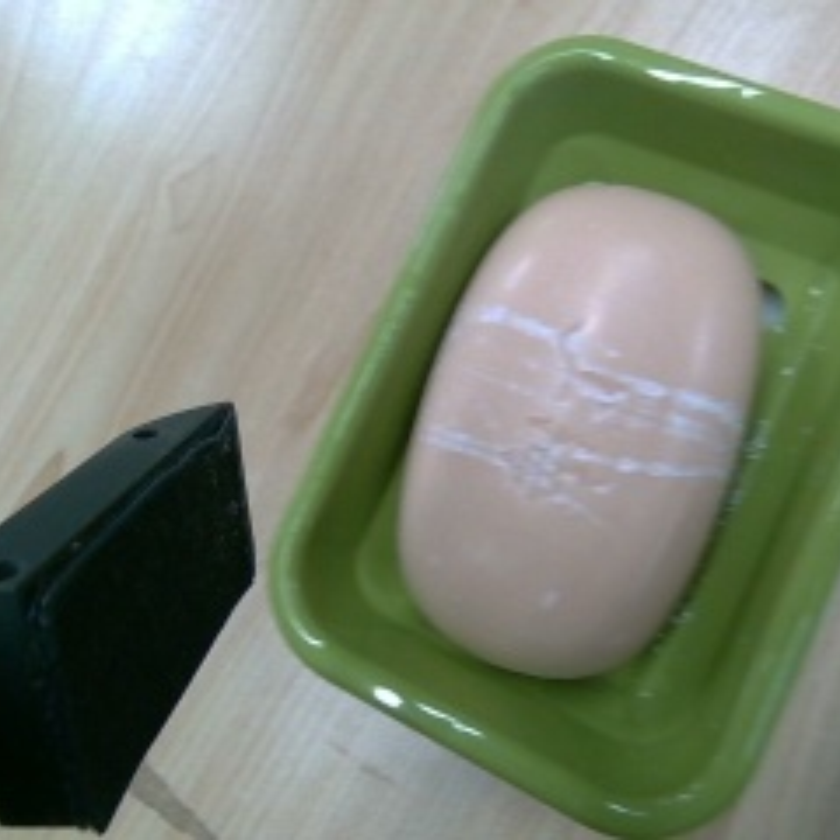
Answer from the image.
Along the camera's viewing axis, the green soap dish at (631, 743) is 14.2 cm out.
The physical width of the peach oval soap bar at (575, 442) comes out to 5.6 cm.
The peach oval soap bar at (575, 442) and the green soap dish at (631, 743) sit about 5.9 cm from each other.
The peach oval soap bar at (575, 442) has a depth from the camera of 13.3 cm.
